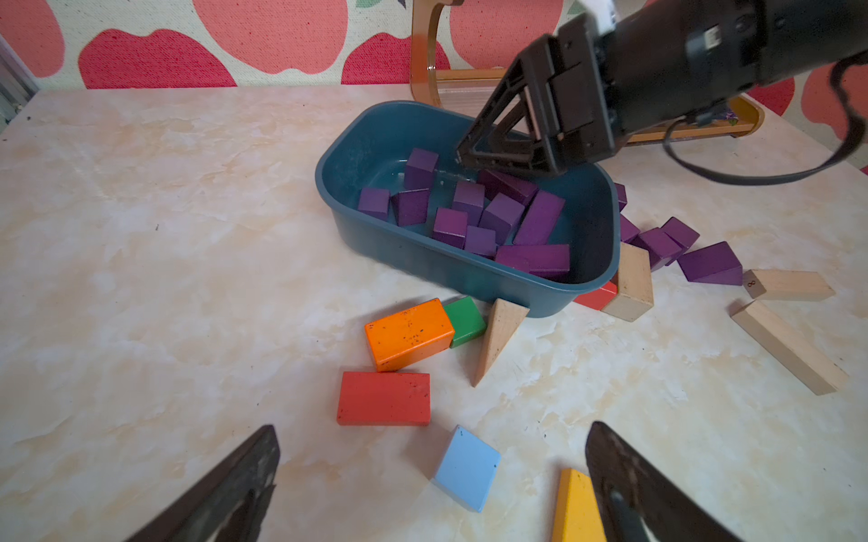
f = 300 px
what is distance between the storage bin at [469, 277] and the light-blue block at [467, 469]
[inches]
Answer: Looks like 4.6in.
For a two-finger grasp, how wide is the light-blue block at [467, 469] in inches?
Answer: roughly 1.2in
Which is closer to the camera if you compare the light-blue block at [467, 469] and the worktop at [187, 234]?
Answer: The light-blue block is closer to the camera.
